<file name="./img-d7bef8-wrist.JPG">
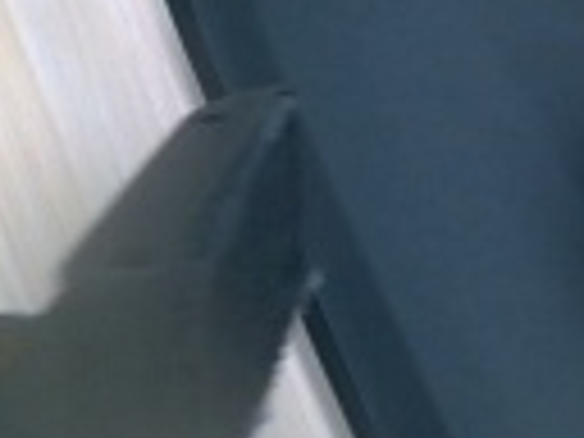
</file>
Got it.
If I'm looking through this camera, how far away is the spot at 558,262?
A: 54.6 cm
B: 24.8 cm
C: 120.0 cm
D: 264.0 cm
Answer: B
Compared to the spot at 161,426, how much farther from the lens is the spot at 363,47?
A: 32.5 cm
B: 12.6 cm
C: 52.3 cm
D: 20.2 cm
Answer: D
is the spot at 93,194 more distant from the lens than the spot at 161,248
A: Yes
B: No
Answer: A
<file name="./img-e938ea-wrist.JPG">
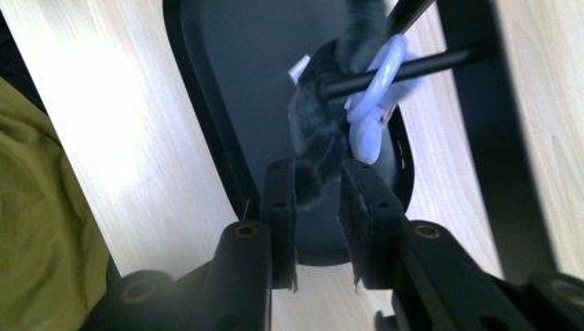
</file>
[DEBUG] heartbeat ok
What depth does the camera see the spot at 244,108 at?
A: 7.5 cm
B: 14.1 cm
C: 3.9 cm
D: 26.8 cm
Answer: D
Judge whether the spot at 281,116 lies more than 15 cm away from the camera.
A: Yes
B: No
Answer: A
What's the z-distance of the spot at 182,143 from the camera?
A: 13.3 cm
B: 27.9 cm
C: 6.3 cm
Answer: B
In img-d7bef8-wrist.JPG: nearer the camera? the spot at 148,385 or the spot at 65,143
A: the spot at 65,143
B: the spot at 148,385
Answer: B
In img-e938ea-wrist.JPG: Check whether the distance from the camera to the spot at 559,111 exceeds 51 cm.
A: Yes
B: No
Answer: B
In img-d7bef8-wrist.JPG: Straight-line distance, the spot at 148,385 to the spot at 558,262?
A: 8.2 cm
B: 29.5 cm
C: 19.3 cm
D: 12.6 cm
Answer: C
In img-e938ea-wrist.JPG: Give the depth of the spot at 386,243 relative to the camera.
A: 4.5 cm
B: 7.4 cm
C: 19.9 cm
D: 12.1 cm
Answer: B
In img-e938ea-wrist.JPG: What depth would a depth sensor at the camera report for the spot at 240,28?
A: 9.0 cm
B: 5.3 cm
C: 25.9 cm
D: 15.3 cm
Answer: C
